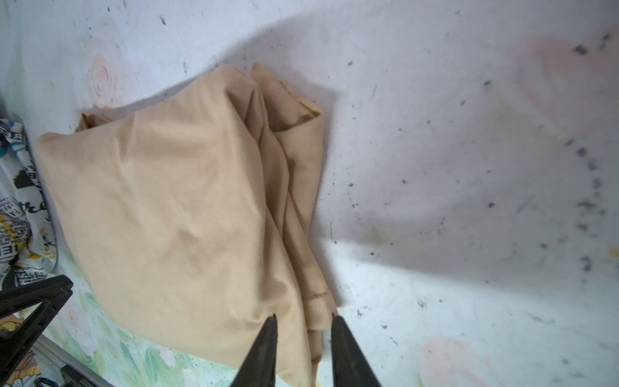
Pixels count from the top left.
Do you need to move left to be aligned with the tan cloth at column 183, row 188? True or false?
True

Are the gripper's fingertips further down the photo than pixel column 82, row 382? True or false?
False

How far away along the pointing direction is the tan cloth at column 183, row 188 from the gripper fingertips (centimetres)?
4.9

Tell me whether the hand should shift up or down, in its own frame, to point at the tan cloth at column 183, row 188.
up

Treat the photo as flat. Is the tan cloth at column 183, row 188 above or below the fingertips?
Above

